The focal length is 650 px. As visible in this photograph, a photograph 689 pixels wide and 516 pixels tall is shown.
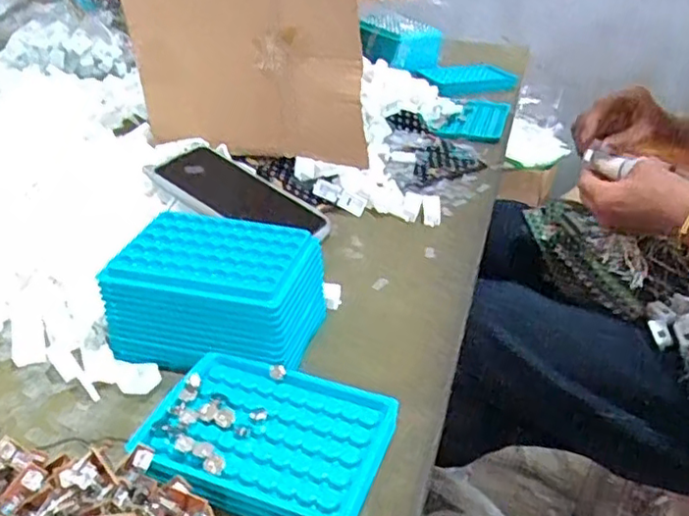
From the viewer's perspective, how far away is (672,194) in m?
0.59

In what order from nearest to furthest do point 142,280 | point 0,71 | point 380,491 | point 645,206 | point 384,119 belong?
point 380,491, point 142,280, point 645,206, point 384,119, point 0,71

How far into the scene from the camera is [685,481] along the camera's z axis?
63.8cm

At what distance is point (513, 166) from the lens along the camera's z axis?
1.60 meters

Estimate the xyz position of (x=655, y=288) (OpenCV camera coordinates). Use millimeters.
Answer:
(330, 33, 688)

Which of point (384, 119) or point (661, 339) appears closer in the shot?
point (661, 339)

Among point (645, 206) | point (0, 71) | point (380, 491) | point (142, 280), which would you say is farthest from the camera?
point (0, 71)

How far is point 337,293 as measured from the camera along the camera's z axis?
1.693 ft

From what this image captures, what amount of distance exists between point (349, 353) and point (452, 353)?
0.247ft

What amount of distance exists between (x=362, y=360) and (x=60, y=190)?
0.36 m

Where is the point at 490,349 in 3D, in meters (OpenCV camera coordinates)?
(0.153, 0.096, 0.678)

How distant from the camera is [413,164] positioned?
72.9 centimetres

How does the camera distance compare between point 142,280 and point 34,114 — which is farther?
point 34,114

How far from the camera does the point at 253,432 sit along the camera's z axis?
0.38 m

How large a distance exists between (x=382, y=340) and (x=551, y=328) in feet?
0.85

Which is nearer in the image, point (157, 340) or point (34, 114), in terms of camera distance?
point (157, 340)

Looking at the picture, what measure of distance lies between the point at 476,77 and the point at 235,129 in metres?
0.44

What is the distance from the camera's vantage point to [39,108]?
2.713ft

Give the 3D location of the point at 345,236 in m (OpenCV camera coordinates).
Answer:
(0.001, -0.020, 0.611)

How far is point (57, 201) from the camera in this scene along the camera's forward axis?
610 mm

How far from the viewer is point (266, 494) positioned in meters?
0.34

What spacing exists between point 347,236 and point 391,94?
444 mm

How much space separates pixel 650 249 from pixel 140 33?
1.939ft
